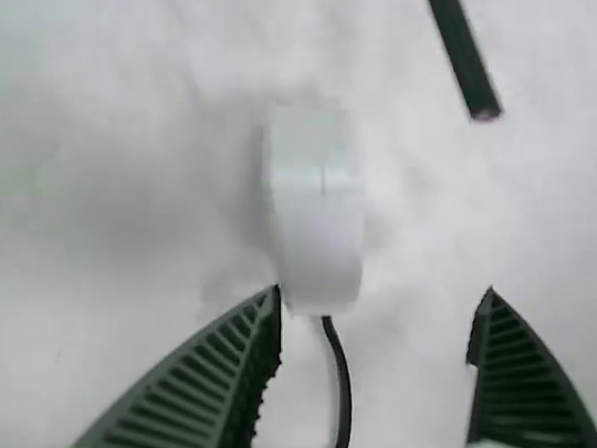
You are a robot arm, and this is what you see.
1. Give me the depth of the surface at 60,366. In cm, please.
The depth is 17.6 cm.
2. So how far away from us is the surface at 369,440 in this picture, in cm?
It's about 19.3 cm away.
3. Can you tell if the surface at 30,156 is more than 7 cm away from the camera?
yes
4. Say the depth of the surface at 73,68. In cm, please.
Estimated at 12.1 cm.
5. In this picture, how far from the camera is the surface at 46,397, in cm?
Somewhere near 18.5 cm.
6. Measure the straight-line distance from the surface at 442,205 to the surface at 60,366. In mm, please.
My estimate is 139 mm.
